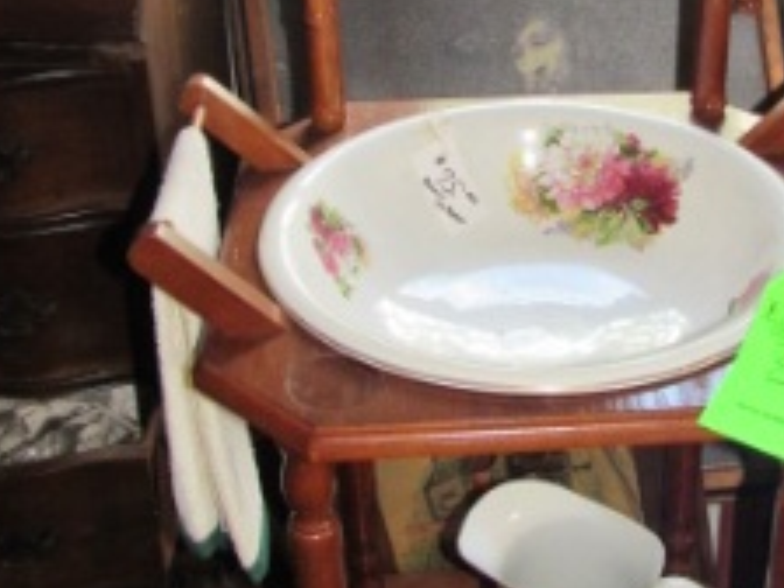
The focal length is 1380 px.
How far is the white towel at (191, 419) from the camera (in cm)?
103.7
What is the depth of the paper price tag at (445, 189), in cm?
122.0
